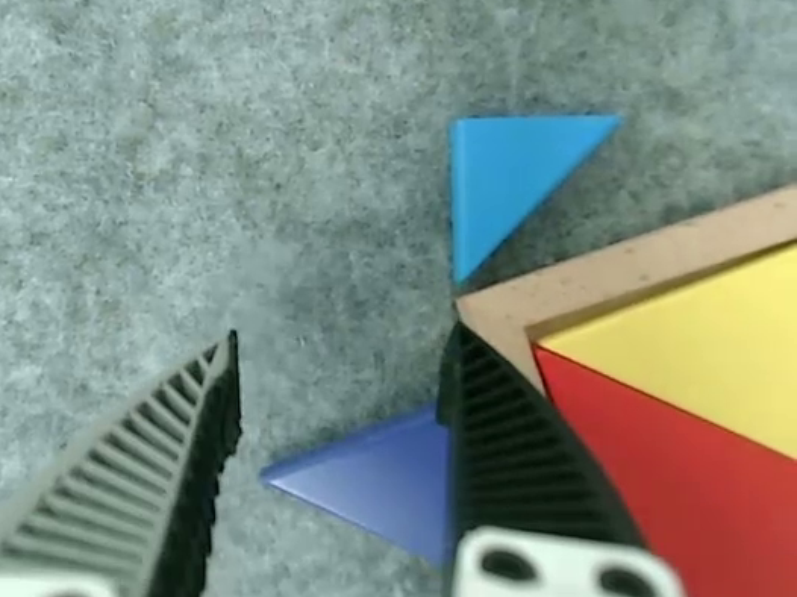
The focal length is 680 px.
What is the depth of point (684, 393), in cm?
13.7
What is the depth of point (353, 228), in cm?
15.8
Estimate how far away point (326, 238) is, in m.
0.158
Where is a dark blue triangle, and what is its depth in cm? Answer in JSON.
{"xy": [381, 485], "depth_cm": 14.5}
